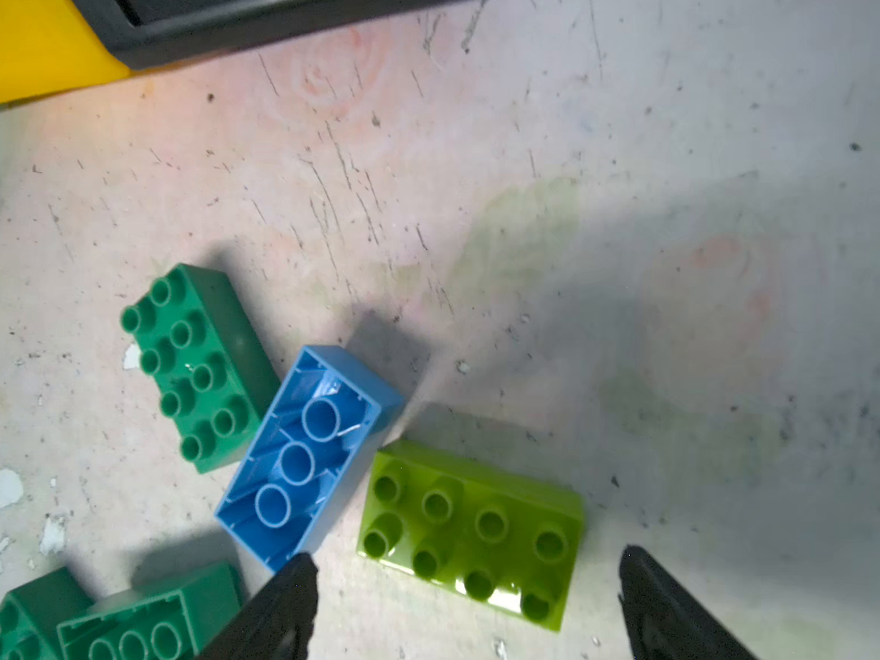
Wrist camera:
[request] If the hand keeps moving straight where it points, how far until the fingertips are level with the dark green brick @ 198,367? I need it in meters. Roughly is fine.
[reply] 0.05 m
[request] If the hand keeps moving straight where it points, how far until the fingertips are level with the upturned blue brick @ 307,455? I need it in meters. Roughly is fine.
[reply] 0.04 m
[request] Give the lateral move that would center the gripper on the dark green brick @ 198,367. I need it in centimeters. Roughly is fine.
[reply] Left: 9 cm
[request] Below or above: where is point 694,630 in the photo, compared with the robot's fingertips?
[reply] Below
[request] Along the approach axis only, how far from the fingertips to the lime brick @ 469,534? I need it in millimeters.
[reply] 16 mm
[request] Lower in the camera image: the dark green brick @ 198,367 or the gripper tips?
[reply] The gripper tips
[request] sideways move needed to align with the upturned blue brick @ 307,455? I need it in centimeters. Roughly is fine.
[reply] Left: 5 cm
